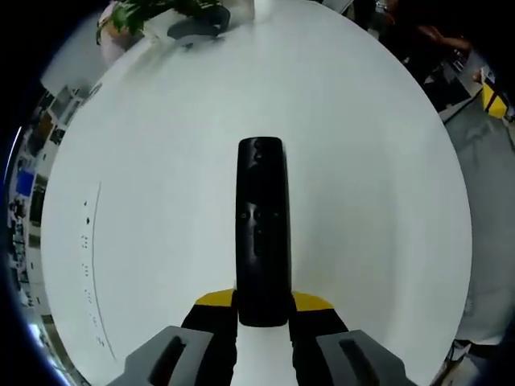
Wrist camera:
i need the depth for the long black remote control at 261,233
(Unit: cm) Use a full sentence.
The distance from the camera to the long black remote control at 261,233 is 11.5 cm.
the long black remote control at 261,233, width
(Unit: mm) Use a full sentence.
The physical width of the long black remote control at 261,233 comes out to 38 mm.
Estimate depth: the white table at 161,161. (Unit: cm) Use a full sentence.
In this image, the depth of the white table at 161,161 is roughly 16.0 cm.
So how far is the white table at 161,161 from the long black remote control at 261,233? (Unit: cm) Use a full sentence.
Taking depth into account, the white table at 161,161 and the long black remote control at 261,233 are 14.0 cm apart.
